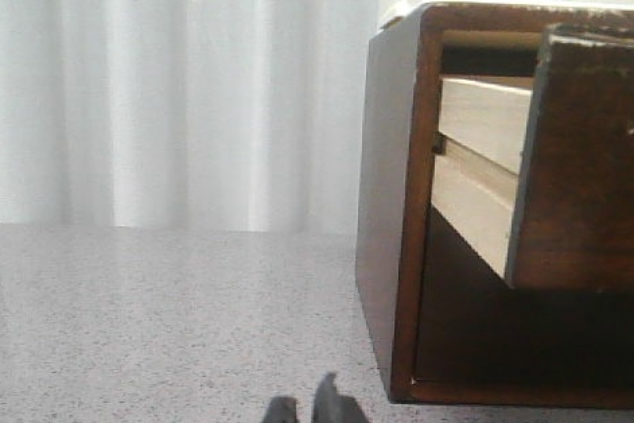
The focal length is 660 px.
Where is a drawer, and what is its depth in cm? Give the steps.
Pixel: (591, 174)
Opposite edges: (586, 290), (594, 30)
Size in the image = sqrt((594 - 586)**2 + (290 - 30)**2) = 260 px
Physical size ~ 7.8 cm
Distance = focal length * physical size / size in the image = 660 * 7.8 / 260 = 19.8 cm
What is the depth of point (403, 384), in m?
0.374
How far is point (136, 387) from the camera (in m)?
0.386
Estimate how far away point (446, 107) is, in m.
0.317
